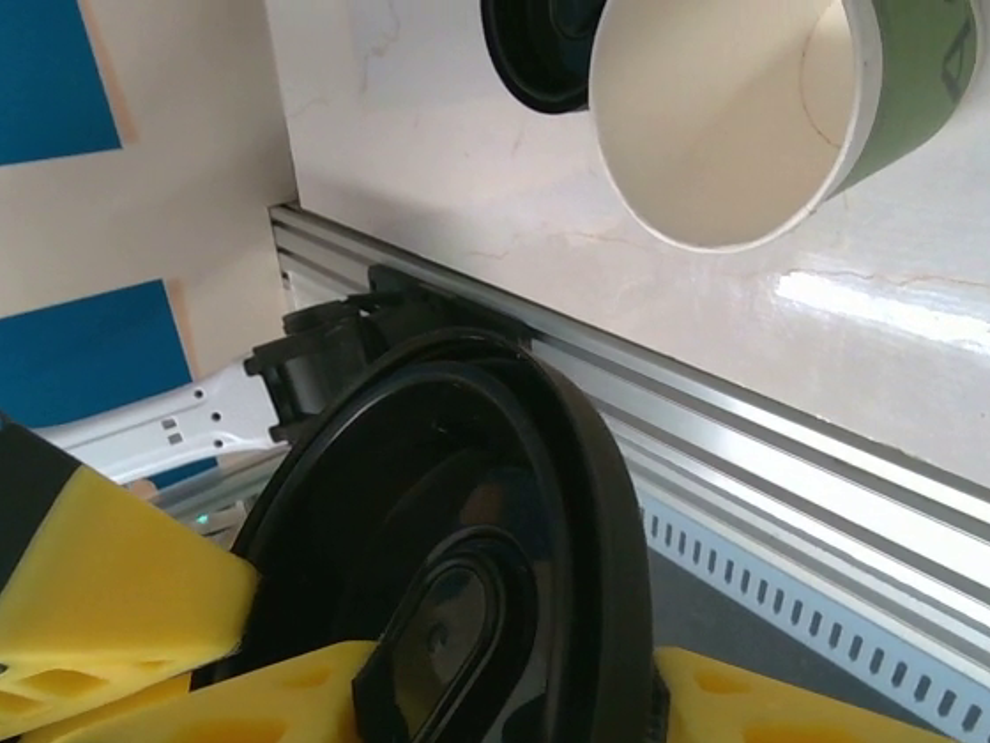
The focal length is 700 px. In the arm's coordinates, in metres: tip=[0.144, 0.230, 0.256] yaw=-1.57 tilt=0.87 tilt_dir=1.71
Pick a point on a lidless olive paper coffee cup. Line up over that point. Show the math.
Lidless olive paper coffee cup: pixel (736, 107)
Spot straight below the gripper: right of the image
Offset right in the image: about -0.111 m
Offset up in the image: about 0.040 m
Image right, in the arm's axes = (cos(yaw), sin(yaw)) = (cos(-1.57), sin(-1.57)) = (0.001, -1.000)
Image up, in the arm's axes = (-sin(yaw), cos(yaw)) = (1.000, 0.001)
Move = offset right * image right + offset up * image up = -0.111 * (0.001, -1.000) + 0.040 * (1.000, 0.001) = (0.040, 0.111) m
Target = tip + move = (0.144, 0.230) + (0.040, 0.111) = (0.184, 0.341) m
Length of the move = sqrt(0.040^2 + 0.111^2) = 0.118 m
Lined up to begin with (within 0.02 m)? 0.118 >= 0.02, so no
